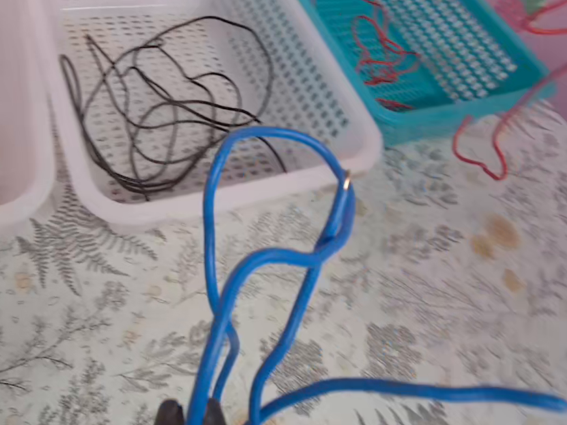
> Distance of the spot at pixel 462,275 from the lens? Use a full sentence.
The depth of the spot at pixel 462,275 is 51.9 centimetres.
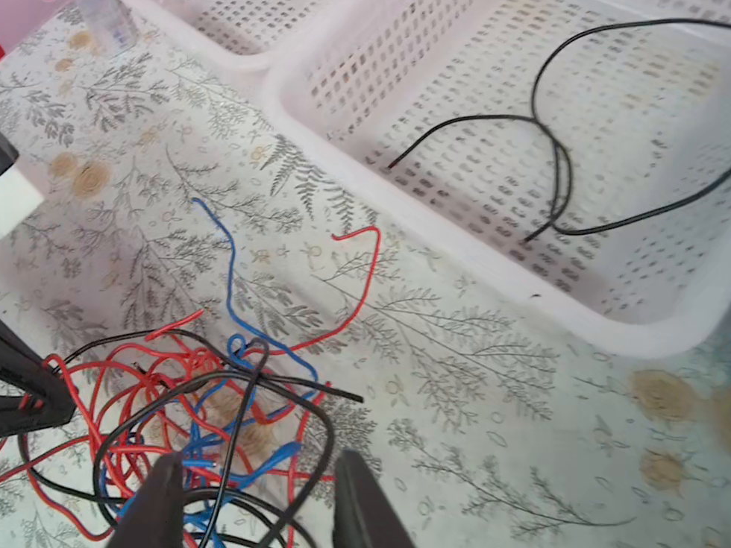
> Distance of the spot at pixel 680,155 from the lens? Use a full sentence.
The depth of the spot at pixel 680,155 is 39.9 centimetres.
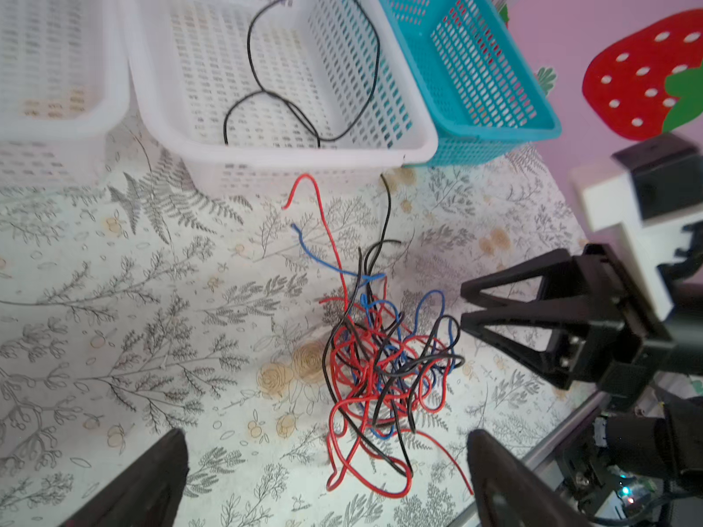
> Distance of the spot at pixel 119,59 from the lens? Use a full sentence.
The depth of the spot at pixel 119,59 is 18.6 centimetres.
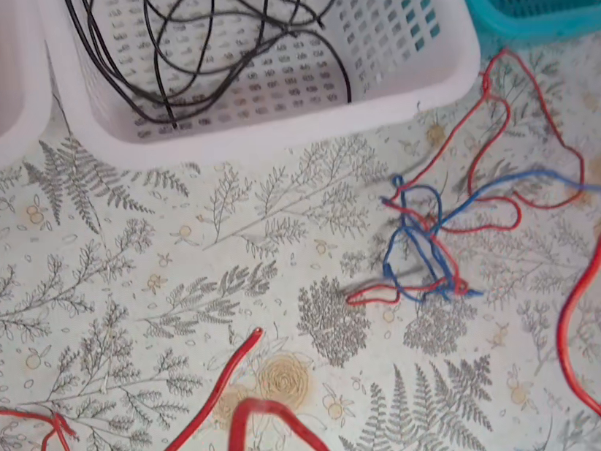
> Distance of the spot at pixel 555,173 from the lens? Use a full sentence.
The depth of the spot at pixel 555,173 is 48.1 centimetres.
